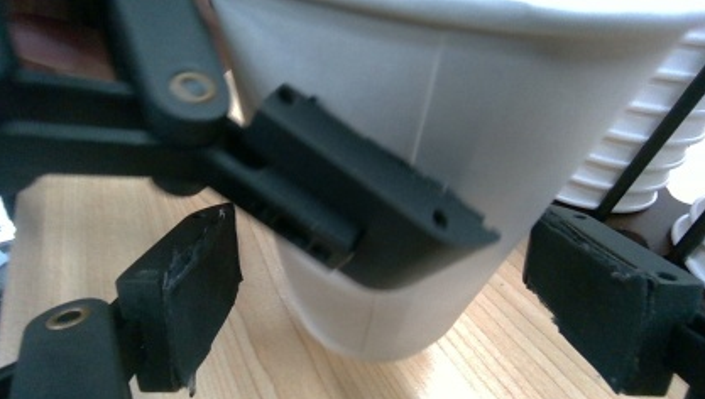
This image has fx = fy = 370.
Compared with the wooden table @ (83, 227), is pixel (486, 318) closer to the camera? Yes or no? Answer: Yes.
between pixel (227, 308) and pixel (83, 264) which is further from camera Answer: Pixel (83, 264).
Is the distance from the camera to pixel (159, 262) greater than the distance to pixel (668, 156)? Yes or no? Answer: No.
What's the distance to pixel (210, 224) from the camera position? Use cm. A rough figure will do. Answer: About 10 cm.
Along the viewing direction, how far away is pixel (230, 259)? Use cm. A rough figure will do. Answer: About 10 cm.
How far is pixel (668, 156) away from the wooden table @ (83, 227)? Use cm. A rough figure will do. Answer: About 30 cm.
